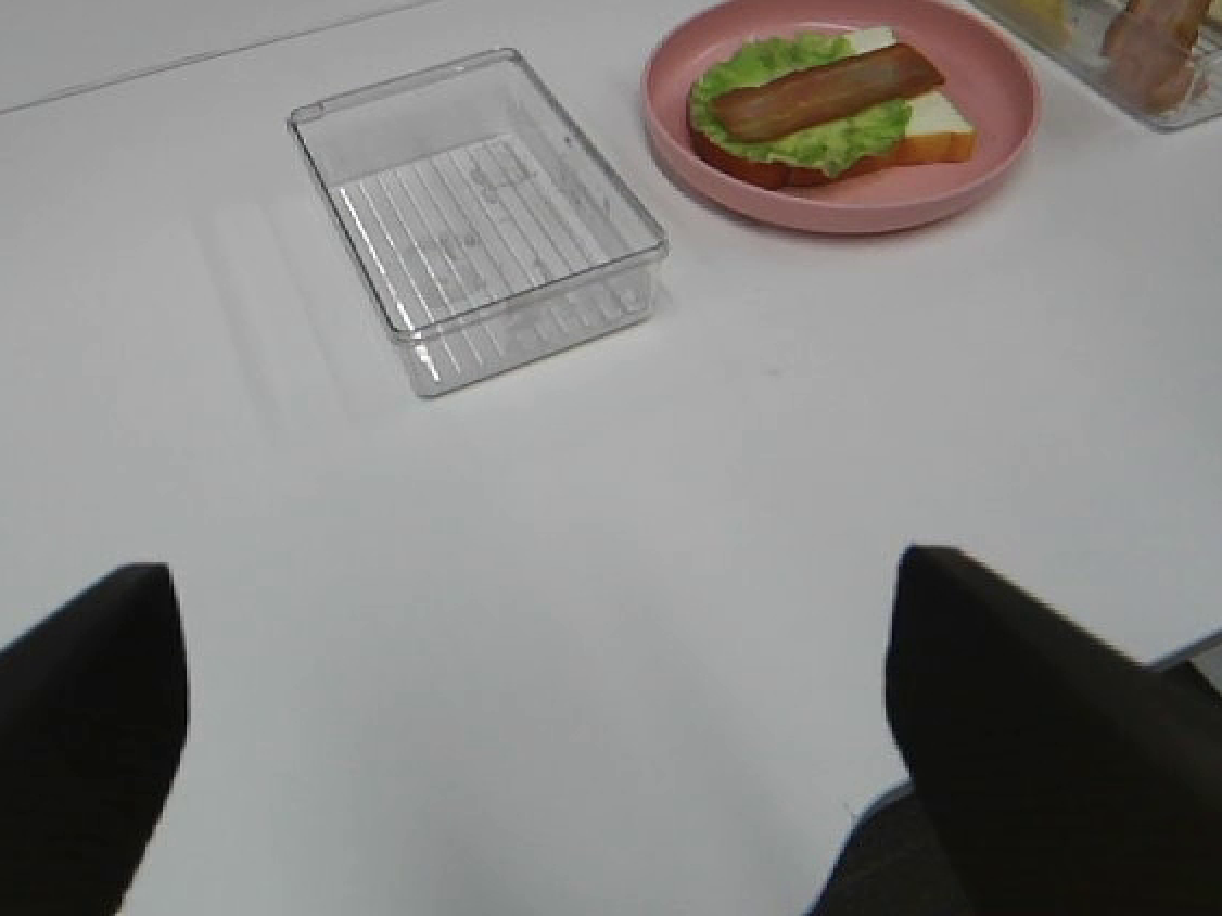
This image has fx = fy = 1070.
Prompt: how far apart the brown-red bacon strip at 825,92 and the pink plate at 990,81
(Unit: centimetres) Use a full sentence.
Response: The 3D distance between the brown-red bacon strip at 825,92 and the pink plate at 990,81 comes to 10.0 cm.

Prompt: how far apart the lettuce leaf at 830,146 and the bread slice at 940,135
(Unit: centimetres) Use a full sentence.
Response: The 3D distance between the lettuce leaf at 830,146 and the bread slice at 940,135 comes to 6.0 cm.

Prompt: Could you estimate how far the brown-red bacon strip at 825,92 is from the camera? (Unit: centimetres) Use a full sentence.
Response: In this image, the depth of the brown-red bacon strip at 825,92 is roughly 57.8 cm.

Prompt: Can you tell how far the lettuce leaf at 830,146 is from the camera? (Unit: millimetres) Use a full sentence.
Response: The z-distance from the camera to the lettuce leaf at 830,146 is 556 mm.

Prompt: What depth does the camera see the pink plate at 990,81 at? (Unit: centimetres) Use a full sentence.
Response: From where the picture was taken, the pink plate at 990,81 is about 60.0 cm away.

